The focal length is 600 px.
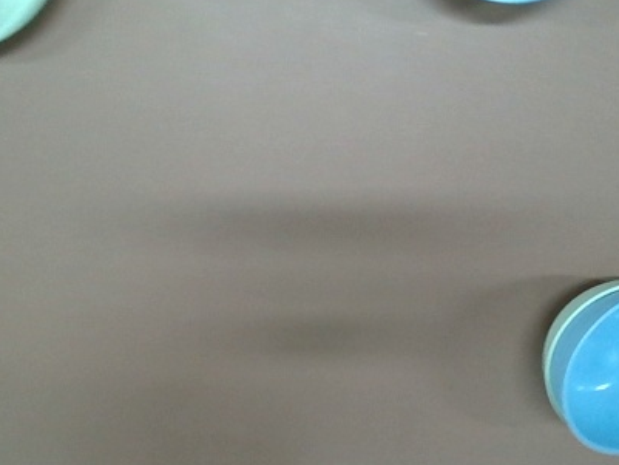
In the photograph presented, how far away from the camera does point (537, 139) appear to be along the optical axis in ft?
1.518

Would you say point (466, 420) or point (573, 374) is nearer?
point (573, 374)

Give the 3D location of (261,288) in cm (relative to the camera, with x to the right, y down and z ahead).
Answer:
(-3.9, 4.6, 49.1)

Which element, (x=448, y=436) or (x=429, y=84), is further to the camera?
(x=448, y=436)

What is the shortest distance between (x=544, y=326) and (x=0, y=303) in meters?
0.456

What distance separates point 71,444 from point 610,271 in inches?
19.30

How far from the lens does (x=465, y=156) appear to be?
467 mm

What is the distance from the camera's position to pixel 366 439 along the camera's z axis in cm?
51.9

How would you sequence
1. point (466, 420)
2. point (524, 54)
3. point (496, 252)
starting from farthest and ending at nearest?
point (466, 420)
point (496, 252)
point (524, 54)

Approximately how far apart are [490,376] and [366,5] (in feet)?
1.033

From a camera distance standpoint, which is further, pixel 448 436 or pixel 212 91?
pixel 448 436

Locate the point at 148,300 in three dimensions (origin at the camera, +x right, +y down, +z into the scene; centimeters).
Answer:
(-13.2, 5.7, 49.4)

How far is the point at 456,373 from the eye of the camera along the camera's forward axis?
1.654 feet

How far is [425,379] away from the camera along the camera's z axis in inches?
19.90

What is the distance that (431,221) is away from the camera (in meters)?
0.478

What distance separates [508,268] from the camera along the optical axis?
1.588 ft

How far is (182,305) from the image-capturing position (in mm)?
495

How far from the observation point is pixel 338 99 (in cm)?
46.1

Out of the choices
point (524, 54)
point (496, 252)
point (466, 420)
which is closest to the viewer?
point (524, 54)

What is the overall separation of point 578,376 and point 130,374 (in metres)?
0.377

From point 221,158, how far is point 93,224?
4.59 inches

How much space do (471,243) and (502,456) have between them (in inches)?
7.94

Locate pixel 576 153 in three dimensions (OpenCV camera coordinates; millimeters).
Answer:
(207, -60, 464)
